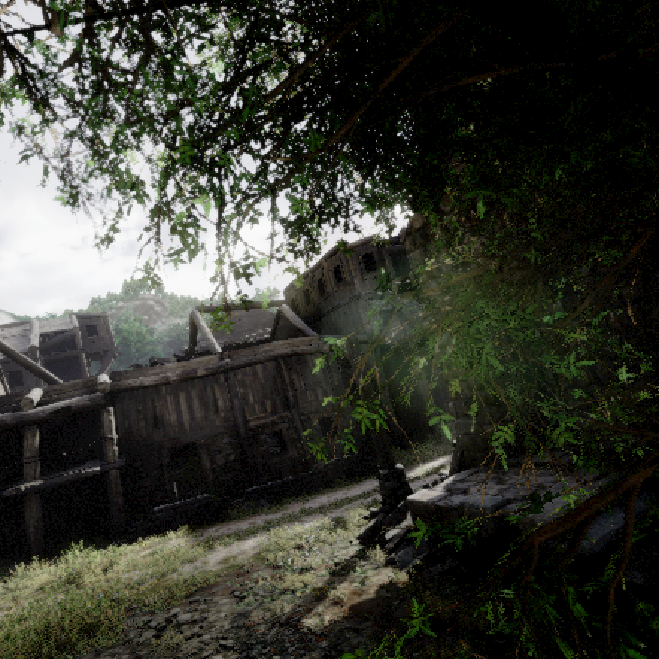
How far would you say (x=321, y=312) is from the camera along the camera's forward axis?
28136 millimetres

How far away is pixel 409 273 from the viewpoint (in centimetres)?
1197

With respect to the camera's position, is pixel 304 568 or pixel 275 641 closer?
pixel 275 641

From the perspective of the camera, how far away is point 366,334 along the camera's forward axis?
24151 millimetres

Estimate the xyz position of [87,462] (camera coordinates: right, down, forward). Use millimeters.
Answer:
(-8285, 4521, 16507)

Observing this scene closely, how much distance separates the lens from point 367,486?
1578 centimetres

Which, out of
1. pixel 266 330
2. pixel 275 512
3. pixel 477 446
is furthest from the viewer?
pixel 266 330

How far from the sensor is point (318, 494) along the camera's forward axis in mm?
16151

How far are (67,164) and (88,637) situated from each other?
9.98 m

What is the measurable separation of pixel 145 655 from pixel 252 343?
21485 mm

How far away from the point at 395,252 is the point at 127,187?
959 inches

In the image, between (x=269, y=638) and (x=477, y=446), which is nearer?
(x=269, y=638)

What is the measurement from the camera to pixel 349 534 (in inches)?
457

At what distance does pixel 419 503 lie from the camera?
9.67 meters

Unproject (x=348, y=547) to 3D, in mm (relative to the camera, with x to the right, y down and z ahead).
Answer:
(408, 4705, 10635)

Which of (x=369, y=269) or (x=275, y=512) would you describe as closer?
(x=275, y=512)

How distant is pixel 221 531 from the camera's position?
44.8 feet

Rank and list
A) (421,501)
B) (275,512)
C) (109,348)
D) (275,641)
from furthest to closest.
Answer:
(109,348) → (275,512) → (421,501) → (275,641)

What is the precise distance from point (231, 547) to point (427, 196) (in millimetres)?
11807

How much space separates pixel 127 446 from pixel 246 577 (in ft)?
33.5

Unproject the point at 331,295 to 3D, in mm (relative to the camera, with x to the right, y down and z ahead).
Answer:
(138, -1940, 26593)

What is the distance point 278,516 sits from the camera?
46.5 ft

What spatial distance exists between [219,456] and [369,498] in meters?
7.66
